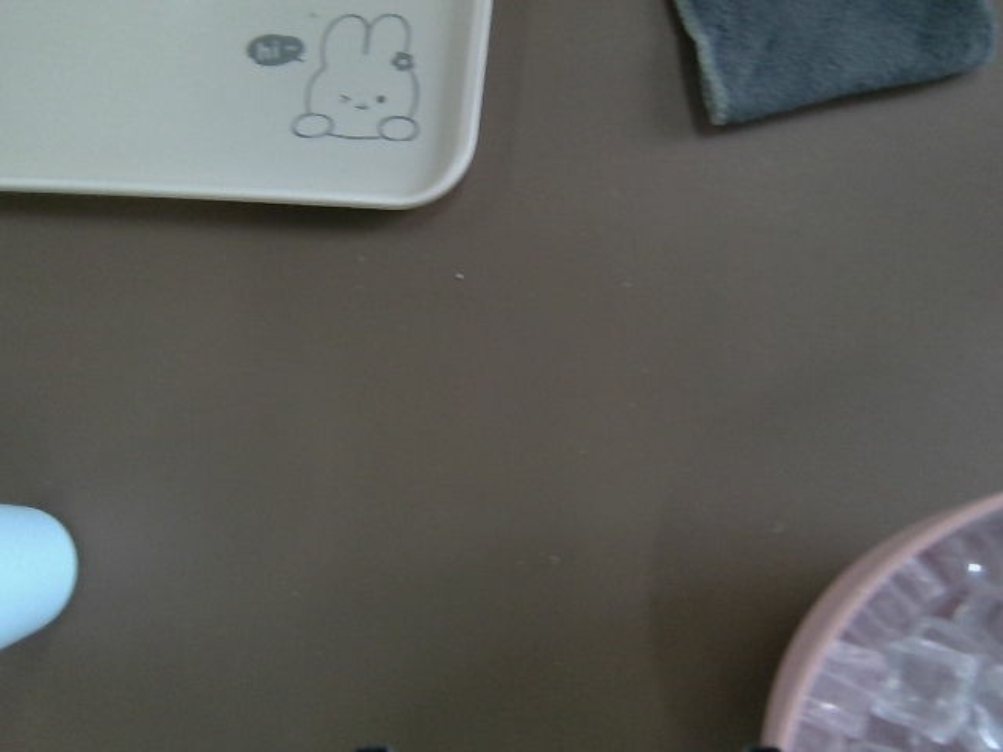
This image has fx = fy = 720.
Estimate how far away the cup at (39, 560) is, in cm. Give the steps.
Actual span ≈ 5.0 cm
Opposite edges: (39, 511), (39, 629)
Span in pixels = 629 − 511 = 118 px
Distance from the camera = focal length × actual span ÷ span in pixels = 720 × 5.0 ÷ 118 = 30.5 cm
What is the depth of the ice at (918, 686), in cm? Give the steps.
Actual span ≈ 2.7 cm
Opposite edges: (887, 677), (967, 702)
Span in pixels = √((967 − 887)² + (702 − 677)²) = 84 px
Distance from the camera = focal length × actual span ÷ span in pixels = 720 × 2.7 ÷ 84 = 23.1 cm
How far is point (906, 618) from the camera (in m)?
0.233
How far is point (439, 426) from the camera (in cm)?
32.2
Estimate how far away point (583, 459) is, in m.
0.314
